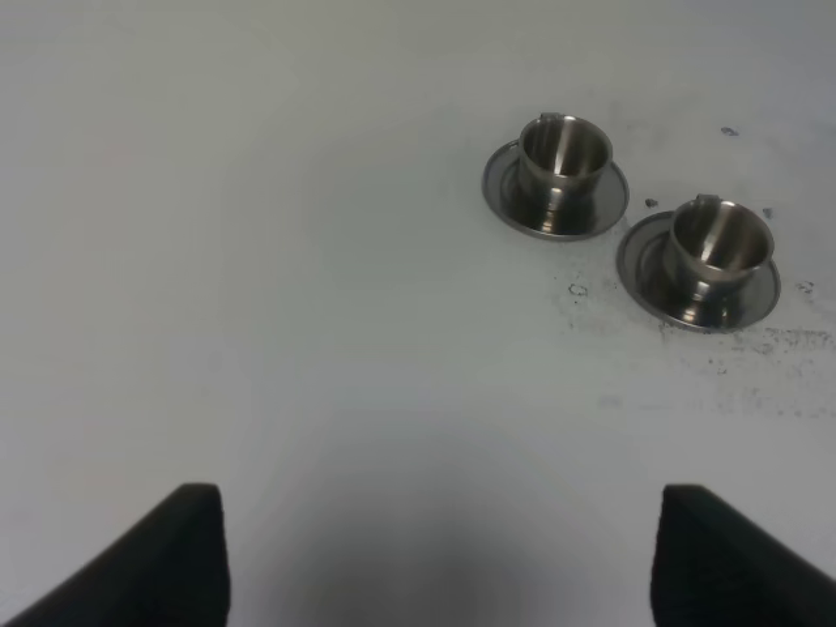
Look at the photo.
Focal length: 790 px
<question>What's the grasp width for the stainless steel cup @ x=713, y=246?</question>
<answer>2.4in</answer>
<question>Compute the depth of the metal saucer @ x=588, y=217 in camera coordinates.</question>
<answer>19.6in</answer>
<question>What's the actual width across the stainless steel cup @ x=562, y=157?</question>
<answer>2.1in</answer>
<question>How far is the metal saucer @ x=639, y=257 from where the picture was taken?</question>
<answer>18.9in</answer>
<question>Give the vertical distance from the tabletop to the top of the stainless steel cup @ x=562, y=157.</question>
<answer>1.6in</answer>
